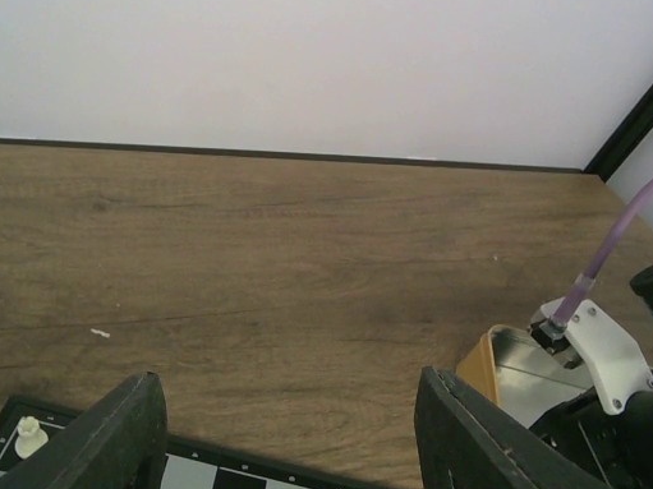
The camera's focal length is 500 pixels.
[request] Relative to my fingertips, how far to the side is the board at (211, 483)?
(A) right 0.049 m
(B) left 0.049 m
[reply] B
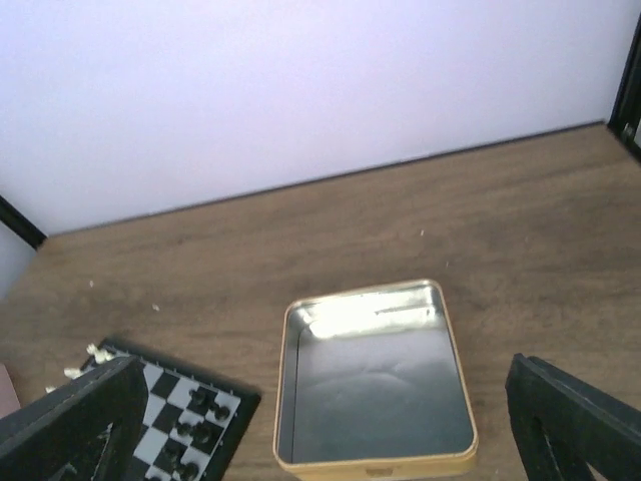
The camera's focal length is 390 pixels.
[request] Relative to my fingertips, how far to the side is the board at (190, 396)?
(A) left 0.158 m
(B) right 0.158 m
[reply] A
